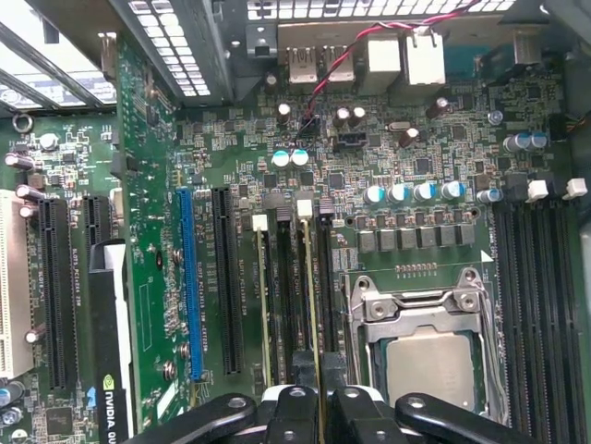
Q: Calculate the distance from the processor socket near (427,343) to the spot at (50,77). (in mm)
A: about 205 millimetres
Q: How far away from the viewer does the processor socket near (427,343) sit? (in mm)
A: about 181 millimetres
Q: How far is the spot at (419,289) from where the picture was taken? (in mm)
A: about 187 millimetres
Q: I'm wondering how far the spot at (555,360) is from the spot at (419,289). (in mm)
A: about 82 millimetres
